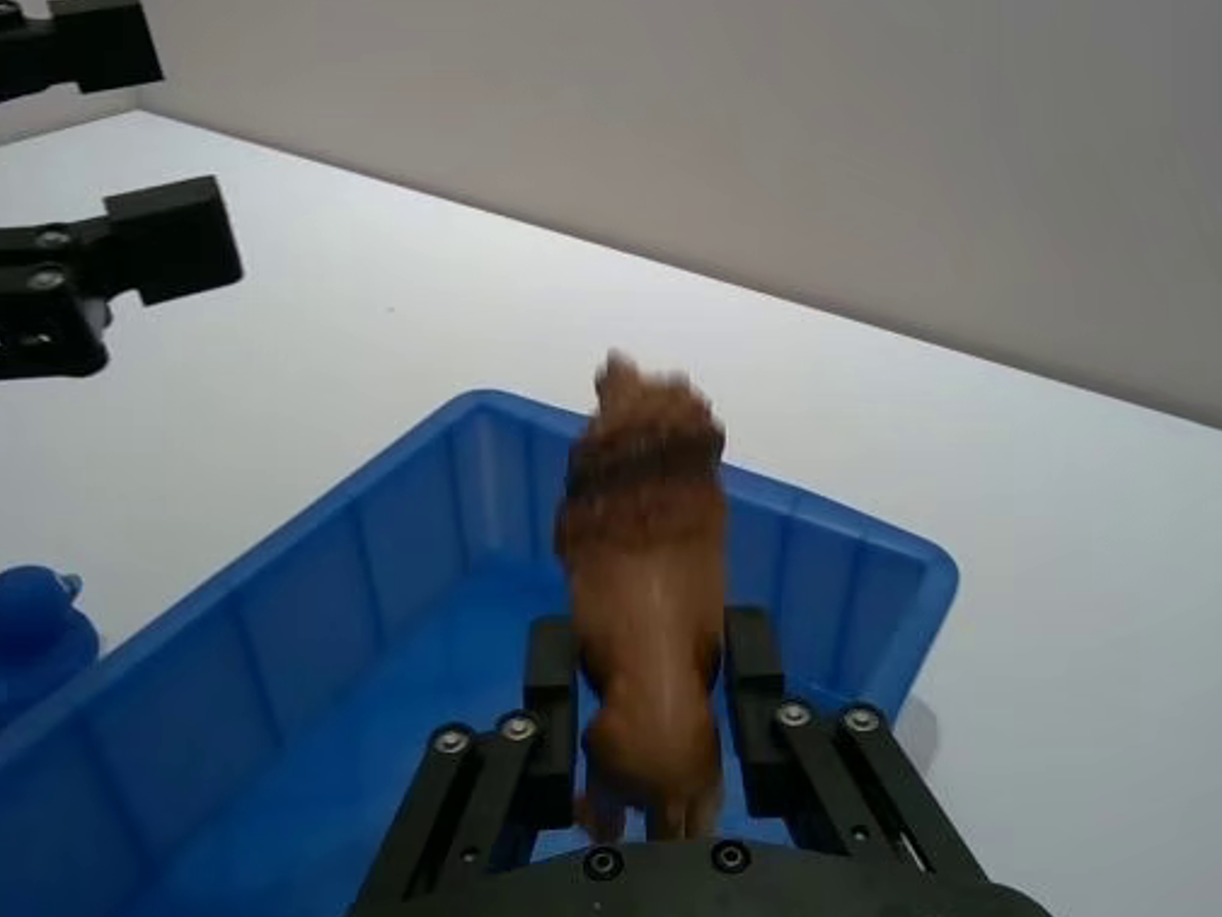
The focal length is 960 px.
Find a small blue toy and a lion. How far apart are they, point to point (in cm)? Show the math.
Small blue toy: at (6, 649), depth ~ 30.0 cm
Lion: at (647, 591), depth ~ 16.4 cm
Difference in the image plane ~ 20.5 cm
Depth difference = 30.0 - 16.4 = 13.6 cm
Distance = sqrt(difference in the image plane**2 + depth difference**2) = sqrt(20.5**2 + 13.6**2) = 24.6 cm
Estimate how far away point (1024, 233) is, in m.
0.460
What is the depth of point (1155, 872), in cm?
27.0
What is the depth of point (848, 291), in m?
0.526
